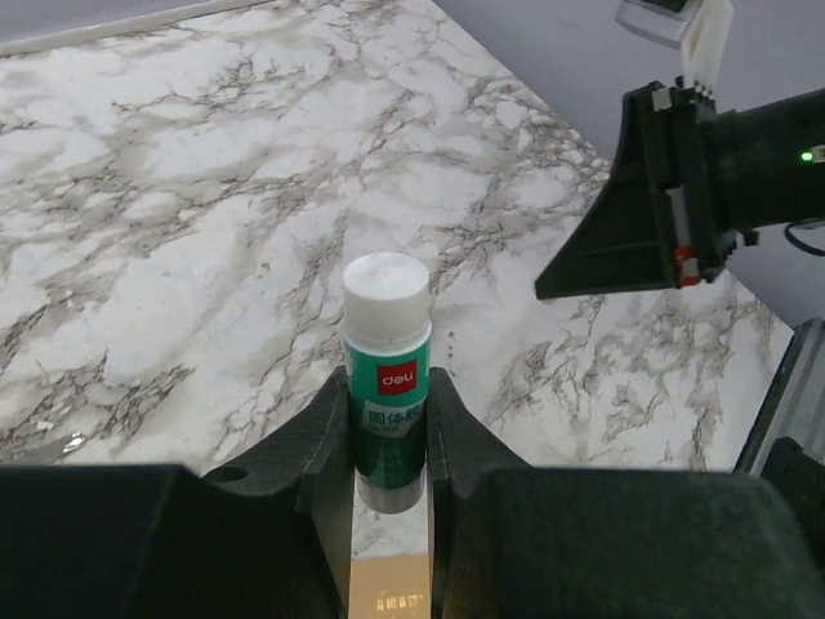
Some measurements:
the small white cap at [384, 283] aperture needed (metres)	0.017
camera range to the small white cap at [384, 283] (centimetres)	9.8
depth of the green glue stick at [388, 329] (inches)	4.0
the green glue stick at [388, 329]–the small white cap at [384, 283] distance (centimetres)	0.9
